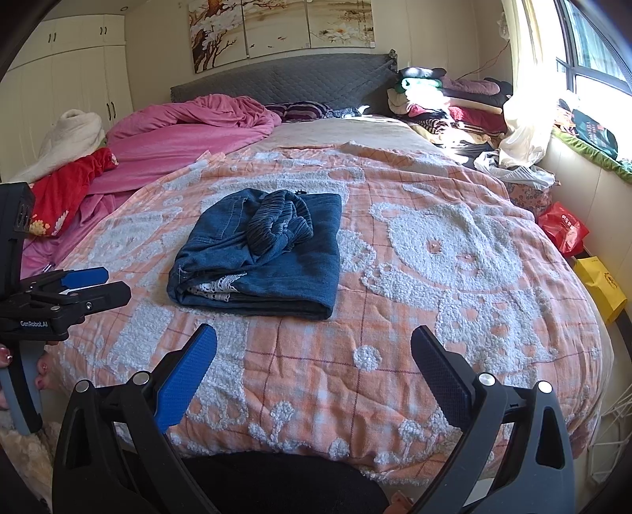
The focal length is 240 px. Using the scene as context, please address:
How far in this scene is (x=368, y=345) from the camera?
0.633ft

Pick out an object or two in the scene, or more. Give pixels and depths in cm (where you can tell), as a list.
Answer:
- pink duvet [186,135]: 73.0 cm
- grey headboard [284,83]: 168.2 cm
- red bag [565,229]

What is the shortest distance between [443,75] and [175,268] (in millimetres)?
2049

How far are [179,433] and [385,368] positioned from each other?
0.20 meters

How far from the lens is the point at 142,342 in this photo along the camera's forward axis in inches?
8.22

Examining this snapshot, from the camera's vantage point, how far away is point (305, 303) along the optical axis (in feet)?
0.71

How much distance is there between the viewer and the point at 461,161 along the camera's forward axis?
1317 millimetres

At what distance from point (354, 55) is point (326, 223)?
2.13 metres

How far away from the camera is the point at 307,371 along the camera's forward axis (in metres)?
0.18

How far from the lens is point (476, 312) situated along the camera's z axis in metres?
0.20

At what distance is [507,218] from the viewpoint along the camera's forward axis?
0.31 metres

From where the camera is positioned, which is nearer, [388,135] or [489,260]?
[489,260]

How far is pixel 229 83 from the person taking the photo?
1712mm

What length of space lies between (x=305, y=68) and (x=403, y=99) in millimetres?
890

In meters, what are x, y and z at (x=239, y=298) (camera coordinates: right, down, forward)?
(-0.073, 0.038, 0.229)

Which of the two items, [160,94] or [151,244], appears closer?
[151,244]

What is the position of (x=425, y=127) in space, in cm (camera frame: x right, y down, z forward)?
(74.5, -88.2, 132.2)

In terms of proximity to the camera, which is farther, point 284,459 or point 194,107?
point 194,107
